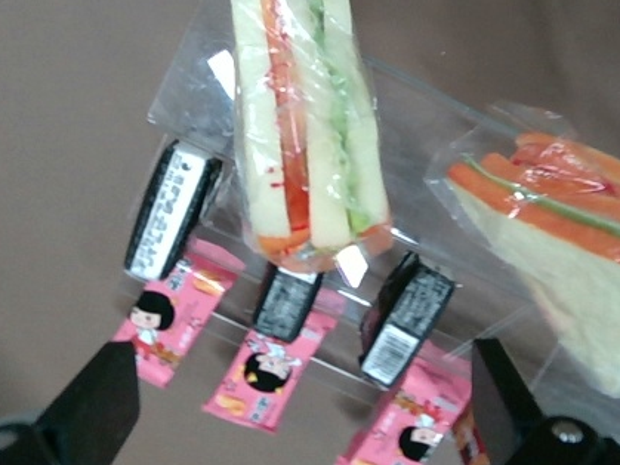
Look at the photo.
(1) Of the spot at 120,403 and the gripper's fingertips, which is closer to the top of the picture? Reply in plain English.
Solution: The gripper's fingertips are nearer the top of the picture than the spot at 120,403.
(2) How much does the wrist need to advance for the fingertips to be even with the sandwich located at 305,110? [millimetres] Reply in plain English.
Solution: Moving straight along its axis, the tool tip reaches the level of the sandwich located at 305,110 after 57 millimetres.
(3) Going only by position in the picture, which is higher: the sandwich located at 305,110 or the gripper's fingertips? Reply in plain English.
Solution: The sandwich located at 305,110 is higher in the picture.
